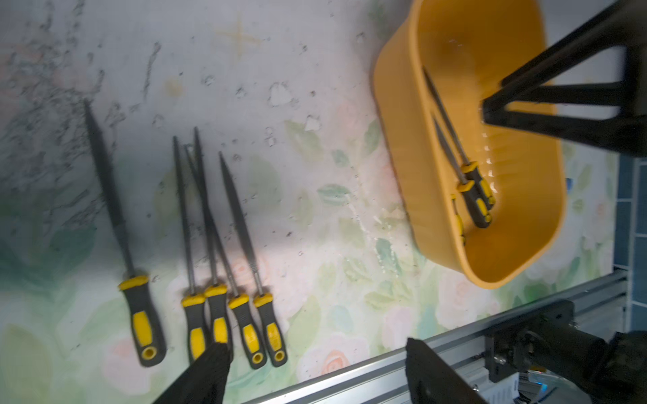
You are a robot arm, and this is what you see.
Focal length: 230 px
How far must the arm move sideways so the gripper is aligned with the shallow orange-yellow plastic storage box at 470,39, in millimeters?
Right 163 mm.
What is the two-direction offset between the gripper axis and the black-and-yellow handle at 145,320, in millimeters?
Left 121 mm and down 46 mm.
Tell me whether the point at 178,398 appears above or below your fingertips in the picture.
Below.
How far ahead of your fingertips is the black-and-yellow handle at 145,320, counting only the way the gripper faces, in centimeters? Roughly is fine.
5 cm.
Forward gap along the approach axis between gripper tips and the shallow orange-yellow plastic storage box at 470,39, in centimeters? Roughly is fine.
23 cm.
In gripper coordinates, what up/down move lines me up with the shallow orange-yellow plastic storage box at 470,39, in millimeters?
Up 133 mm.
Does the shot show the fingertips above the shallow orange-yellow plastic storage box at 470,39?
No.
